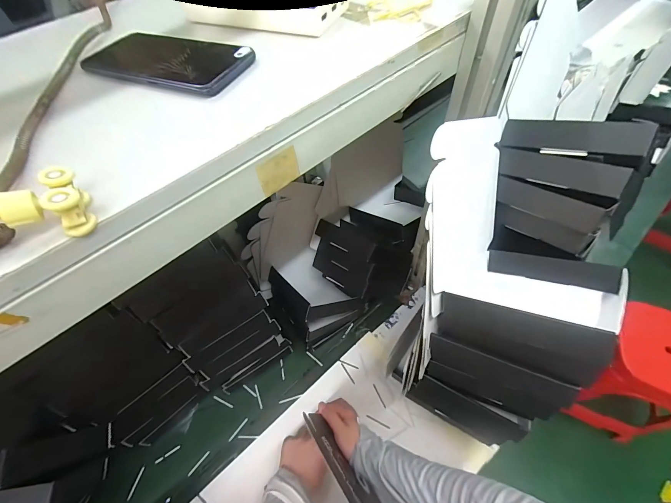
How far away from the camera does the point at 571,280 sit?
1.330 feet

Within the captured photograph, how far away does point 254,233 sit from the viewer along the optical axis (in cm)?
60.1

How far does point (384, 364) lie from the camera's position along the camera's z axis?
26.43 inches

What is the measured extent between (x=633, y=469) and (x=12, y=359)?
6.154 feet

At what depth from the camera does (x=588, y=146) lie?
37.5 cm

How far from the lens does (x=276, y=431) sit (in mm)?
619

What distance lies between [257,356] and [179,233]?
484 mm

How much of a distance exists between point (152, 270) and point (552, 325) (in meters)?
0.36

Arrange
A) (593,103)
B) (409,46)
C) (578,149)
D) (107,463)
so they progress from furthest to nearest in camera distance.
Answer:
(593,103), (107,463), (578,149), (409,46)

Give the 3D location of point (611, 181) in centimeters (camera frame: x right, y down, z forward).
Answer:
(32.8, -8.3, 36.2)

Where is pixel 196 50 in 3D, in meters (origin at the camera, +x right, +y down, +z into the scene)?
(-0.132, -0.191, 0.288)

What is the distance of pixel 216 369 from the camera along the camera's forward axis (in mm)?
567

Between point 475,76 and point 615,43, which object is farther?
point 615,43

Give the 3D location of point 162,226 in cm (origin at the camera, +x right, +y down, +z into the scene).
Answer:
(-12.0, -1.8, 21.2)

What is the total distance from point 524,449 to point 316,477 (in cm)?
120.2

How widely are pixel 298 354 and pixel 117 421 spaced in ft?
1.12

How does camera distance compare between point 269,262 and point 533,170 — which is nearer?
point 533,170

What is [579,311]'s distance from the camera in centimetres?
35.7

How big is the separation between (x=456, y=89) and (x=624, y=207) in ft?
1.58

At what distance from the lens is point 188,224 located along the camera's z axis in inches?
8.96

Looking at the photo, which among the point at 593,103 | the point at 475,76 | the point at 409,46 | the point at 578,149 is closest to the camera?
the point at 409,46

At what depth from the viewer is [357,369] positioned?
67.2cm

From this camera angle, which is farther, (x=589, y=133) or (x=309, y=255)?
(x=309, y=255)
